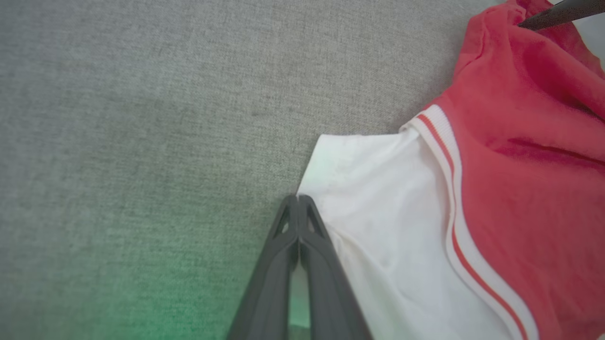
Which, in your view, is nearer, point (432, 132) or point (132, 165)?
point (132, 165)

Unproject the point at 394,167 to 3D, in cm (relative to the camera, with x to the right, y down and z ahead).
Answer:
(4.4, -0.6, 11.1)

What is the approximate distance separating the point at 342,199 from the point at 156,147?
0.264 ft

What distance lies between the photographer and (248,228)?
0.094 metres

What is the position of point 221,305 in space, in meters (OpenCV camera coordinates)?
(-0.031, 0.048, 0.088)

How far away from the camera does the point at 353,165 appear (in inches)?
4.27

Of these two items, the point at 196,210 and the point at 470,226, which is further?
the point at 470,226

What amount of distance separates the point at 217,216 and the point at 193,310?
3.6cm

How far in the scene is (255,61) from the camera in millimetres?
110

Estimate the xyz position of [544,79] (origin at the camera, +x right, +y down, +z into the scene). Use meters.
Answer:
(0.165, -0.068, 0.146)

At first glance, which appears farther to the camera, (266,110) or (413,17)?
(413,17)

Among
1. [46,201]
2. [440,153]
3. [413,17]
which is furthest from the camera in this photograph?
[413,17]

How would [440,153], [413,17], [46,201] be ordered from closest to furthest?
1. [46,201]
2. [440,153]
3. [413,17]

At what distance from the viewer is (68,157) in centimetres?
8.3

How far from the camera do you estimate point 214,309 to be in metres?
0.087

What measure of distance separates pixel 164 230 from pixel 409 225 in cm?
10.4

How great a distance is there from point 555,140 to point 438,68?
0.262ft

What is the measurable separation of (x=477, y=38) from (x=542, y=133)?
0.068 meters

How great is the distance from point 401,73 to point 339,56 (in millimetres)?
39

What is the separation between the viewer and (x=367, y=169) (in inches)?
4.28

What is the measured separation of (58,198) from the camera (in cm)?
8.0

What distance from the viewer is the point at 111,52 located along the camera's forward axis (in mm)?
95

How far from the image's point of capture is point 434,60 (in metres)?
0.142
